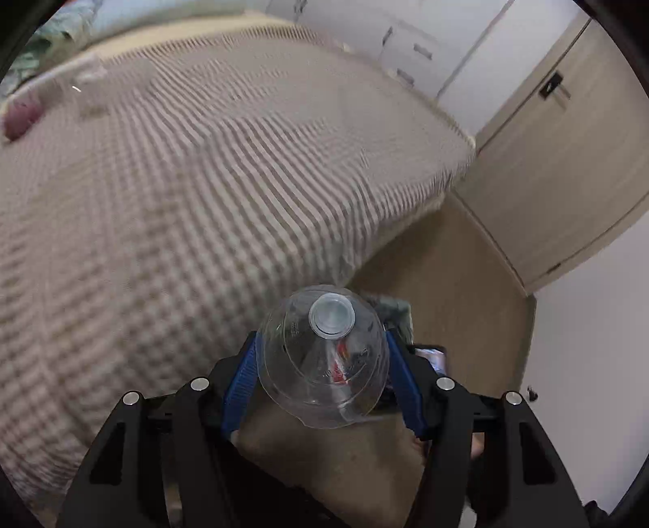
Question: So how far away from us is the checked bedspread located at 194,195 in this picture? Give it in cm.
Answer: Somewhere near 18.1 centimetres.

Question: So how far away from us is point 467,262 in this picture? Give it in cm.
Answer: Somewhere near 107.6 centimetres.

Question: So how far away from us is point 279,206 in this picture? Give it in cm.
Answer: Somewhere near 20.8 centimetres.

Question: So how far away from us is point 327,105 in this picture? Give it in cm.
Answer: Somewhere near 34.4 centimetres.

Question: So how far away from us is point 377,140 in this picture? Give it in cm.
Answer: Somewhere near 33.8 centimetres.

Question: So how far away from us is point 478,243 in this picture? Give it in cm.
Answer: Somewhere near 119.5 centimetres.

